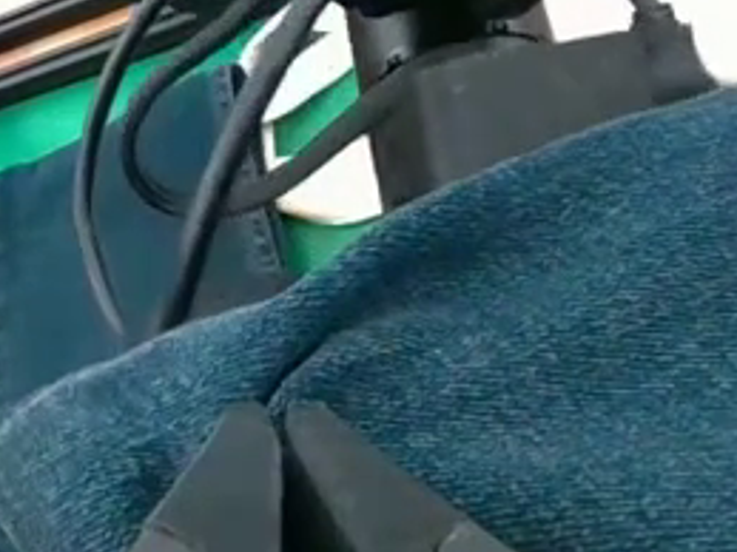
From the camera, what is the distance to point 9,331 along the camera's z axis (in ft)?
1.815

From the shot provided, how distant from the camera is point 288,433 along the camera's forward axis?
95mm

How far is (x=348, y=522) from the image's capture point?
7.4 centimetres

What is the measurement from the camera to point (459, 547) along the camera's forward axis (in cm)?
7.1

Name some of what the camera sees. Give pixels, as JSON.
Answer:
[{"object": "dark navy garment", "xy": [260, 402]}]

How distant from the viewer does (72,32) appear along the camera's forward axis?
2.065 feet

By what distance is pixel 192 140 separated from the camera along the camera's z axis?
1.914ft

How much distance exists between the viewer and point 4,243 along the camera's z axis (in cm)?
58.9

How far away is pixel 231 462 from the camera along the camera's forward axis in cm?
8.4
